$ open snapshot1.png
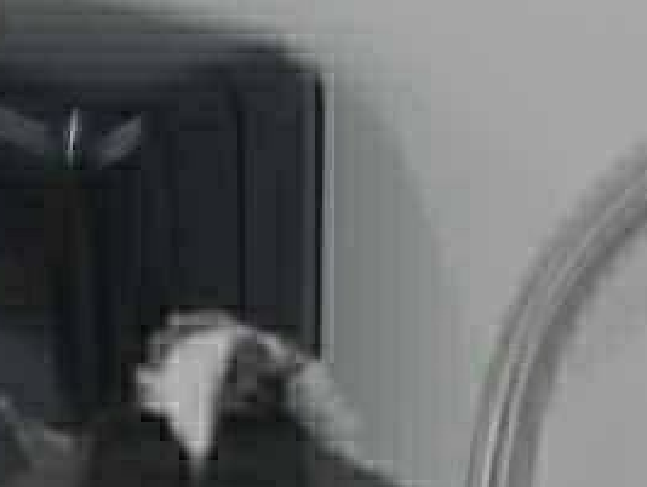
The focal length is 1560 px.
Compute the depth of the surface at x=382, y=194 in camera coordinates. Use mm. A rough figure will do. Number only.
780
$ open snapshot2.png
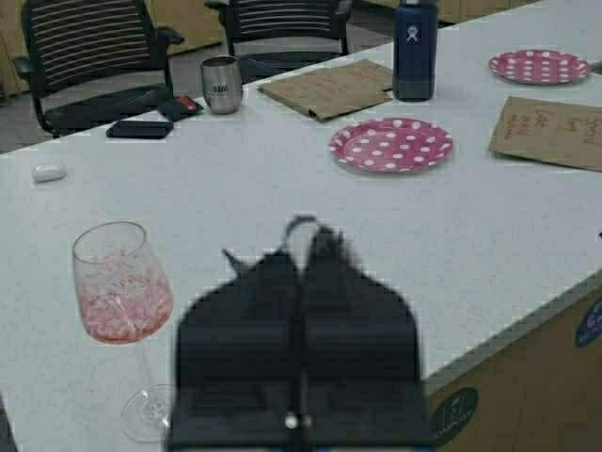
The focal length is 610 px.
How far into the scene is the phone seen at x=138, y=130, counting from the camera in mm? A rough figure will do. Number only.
1189
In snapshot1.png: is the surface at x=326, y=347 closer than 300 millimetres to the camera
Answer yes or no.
No
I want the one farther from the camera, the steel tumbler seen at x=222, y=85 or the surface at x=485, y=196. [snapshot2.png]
steel tumbler seen at x=222, y=85
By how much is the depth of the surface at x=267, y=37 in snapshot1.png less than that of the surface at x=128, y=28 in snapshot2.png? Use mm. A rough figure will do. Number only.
1383
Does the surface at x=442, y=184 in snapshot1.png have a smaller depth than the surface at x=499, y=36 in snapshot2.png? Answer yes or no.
Yes
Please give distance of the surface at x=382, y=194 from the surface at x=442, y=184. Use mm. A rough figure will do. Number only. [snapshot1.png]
38
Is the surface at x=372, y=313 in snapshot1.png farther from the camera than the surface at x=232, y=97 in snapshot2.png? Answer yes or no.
No
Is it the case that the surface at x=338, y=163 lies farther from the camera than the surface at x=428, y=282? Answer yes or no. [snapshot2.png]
Yes
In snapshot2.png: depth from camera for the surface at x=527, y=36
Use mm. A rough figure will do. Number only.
1555
